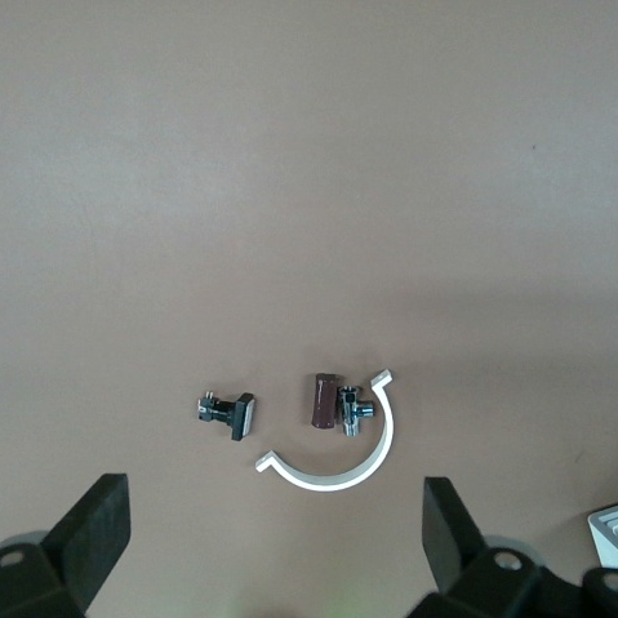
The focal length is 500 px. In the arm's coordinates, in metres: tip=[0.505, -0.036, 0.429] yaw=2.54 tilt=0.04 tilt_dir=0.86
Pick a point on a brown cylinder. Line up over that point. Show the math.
Brown cylinder: pixel (324, 413)
Where the gripper would land: (300, 319)
Error right in the image ~ 0.026 m
Error up in the image ~ -0.108 m
Image right, in the arm's axes = (cos(yaw), sin(yaw)) = (cos(2.54), sin(2.54)) = (-0.824, 0.566)
Image up, in the arm's axes = (-sin(yaw), cos(yaw)) = (-0.566, -0.824)
Move = error right * image right + error up * image up = 0.026 * (-0.824, 0.566) + (-0.108) * (-0.566, -0.824) = (0.040, 0.104) m
Goal = tip + move = (0.505, -0.036) + (0.040, 0.104) = (0.545, 0.068) m
Distance to move = sqrt(0.040**2 + 0.104**2) = 0.111 m
Lined up before the move (within 0.02 m)? 0.111 >= 0.02, so no
